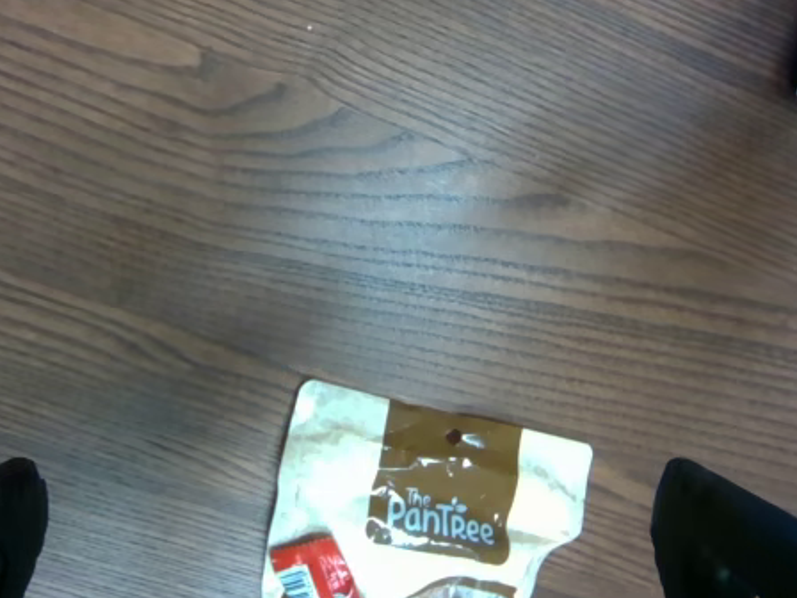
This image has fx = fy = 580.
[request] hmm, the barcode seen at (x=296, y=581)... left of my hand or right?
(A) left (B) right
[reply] (A)
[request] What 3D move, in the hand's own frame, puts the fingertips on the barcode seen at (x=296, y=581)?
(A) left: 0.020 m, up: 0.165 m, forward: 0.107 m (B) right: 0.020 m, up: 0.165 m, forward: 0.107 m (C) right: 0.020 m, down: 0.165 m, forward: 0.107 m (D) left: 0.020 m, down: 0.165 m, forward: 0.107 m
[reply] (D)
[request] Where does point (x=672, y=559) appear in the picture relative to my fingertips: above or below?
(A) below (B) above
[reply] (A)
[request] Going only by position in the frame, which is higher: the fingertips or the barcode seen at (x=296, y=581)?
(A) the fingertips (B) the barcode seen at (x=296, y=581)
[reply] (A)
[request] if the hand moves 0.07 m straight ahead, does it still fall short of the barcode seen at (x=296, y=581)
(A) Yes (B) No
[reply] (A)
